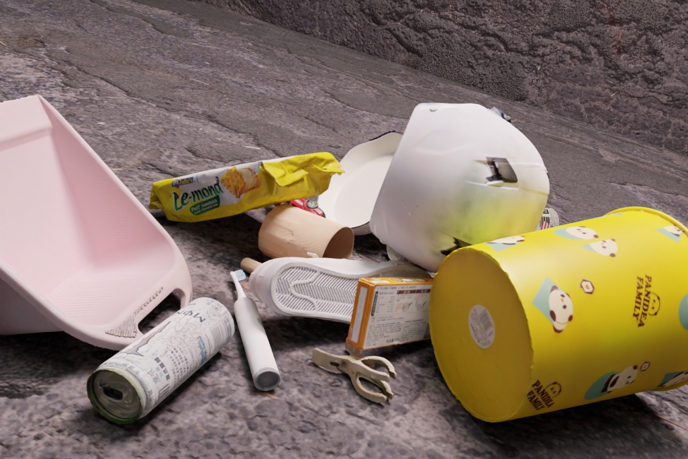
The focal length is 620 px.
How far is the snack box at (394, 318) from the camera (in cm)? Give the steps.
Endpoints: (351, 318), (428, 318)
True size ≈ 9.0 cm
Apparent size = 428 - 351 = 77 px
Depth = focal length · true size / apparent size = 620 · 9.0 / 77 = 72.5 cm
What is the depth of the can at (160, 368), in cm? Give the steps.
Endpoints: (98, 412), (223, 305)
True size ≈ 15.6 cm
Apparent size = √((223 - 98)² + (412 - 305)²) = 165 px
Depth = focal length · true size / apparent size = 620 · 15.6 / 165 = 58.6 cm
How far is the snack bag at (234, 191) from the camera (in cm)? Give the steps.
Endpoints: (149, 207), (341, 169)
True size ≈ 28.2 cm
Apparent size = √((341 - 149)² + (207 - 169)²) = 196 px
Depth = focal length · true size / apparent size = 620 · 28.2 / 196 = 89.2 cm
